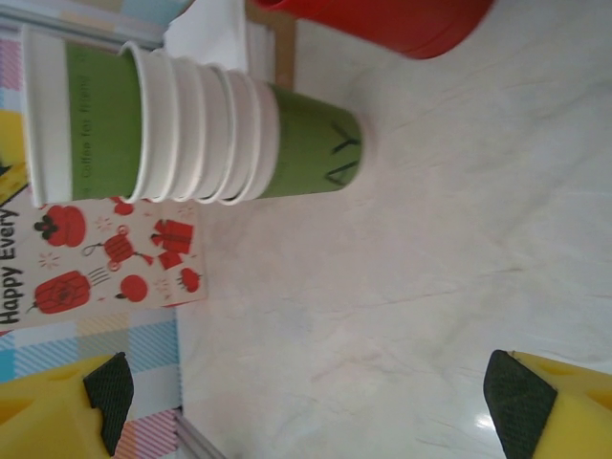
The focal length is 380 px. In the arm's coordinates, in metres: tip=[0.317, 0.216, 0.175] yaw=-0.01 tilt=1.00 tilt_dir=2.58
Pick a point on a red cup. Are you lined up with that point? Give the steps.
Red cup: at (422, 29)
Spot straight below the gripper: (563, 296)
Error right in the picture ≈ -0.055 m
Error up in the picture ≈ 0.149 m
Picture right, in the arm's axes = (cos(yaw), sin(yaw)) = (cos(-0.01), sin(-0.01)) = (1.000, -0.010)
Picture up, in the arm's axes = (-sin(yaw), cos(yaw)) = (0.010, 1.000)
Move = error right × picture right + error up × picture up = -0.055 × (1.000, -0.010) + 0.149 × (0.010, 1.000) = (-0.054, 0.150) m
New position = tip + move = (0.317, 0.216) + (-0.054, 0.150) = (0.263, 0.366) m
Length of the move = √((-0.054)² + 0.150²) = 0.159 m
Lined up (within 0.02 m)? 0.159 ≥ 0.02, so no
